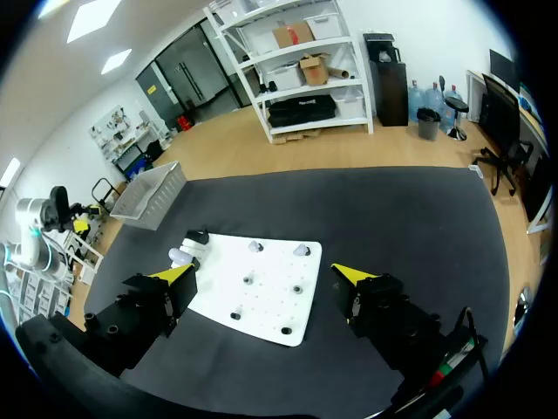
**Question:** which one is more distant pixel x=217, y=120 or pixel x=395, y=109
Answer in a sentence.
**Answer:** My answer is pixel x=217, y=120.

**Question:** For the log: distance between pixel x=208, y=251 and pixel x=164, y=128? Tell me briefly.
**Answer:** Roughly 5.28 m.

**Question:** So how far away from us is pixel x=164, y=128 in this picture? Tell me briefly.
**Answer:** 4.26 m from the camera.

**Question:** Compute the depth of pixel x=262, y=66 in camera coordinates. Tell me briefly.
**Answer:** Estimated at 1.74 m.

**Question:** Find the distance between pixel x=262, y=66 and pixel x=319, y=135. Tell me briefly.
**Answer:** Roughly 1.08 m.

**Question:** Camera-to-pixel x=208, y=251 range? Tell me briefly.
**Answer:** 0.34 m.

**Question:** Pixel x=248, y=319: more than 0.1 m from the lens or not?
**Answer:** Yes.

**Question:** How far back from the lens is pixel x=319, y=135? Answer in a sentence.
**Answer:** It's about 1.86 m away.

